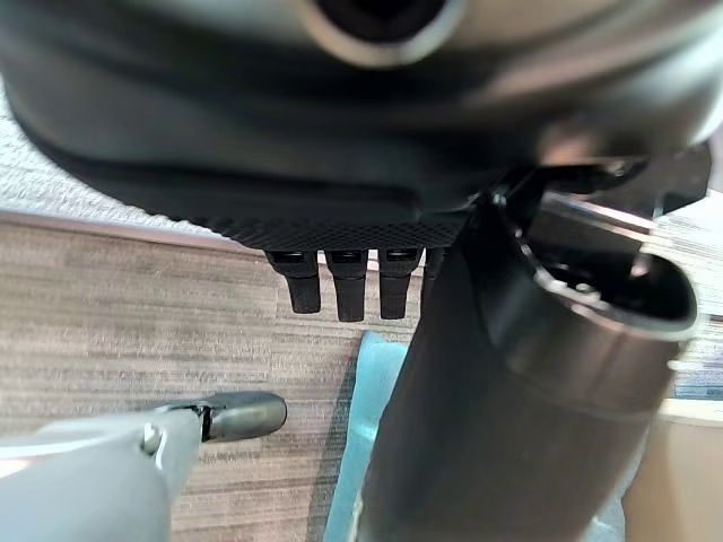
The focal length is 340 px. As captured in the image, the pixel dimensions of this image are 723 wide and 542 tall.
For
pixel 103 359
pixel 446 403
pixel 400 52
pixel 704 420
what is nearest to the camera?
pixel 400 52

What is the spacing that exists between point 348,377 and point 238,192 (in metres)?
0.554

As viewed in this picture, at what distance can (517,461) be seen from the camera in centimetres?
6.5

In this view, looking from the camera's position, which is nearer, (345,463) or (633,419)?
(633,419)

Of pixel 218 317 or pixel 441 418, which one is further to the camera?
pixel 218 317

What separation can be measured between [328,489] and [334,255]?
559mm

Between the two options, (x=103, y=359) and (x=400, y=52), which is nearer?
(x=400, y=52)

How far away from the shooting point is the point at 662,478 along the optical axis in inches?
13.60

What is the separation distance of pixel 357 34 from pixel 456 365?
5.7cm

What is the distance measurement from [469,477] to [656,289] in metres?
0.051

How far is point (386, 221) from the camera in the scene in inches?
2.77

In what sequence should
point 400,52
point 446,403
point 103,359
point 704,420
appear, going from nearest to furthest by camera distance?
point 400,52 → point 446,403 → point 704,420 → point 103,359

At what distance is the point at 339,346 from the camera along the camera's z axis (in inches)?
23.00

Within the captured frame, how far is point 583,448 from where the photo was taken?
61mm

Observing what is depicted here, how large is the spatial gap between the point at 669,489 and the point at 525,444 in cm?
42.0

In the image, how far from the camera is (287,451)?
55.2 centimetres

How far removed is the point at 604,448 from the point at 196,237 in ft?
1.901

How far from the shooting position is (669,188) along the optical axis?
0.061 m

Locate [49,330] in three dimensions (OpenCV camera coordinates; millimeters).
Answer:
(-456, 64, 474)

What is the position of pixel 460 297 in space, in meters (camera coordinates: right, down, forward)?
(0.017, 0.003, 0.069)

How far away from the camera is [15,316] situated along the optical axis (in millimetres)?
464

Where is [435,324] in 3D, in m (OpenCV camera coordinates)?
(0.013, 0.009, 0.075)

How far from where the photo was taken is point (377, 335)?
1.919ft
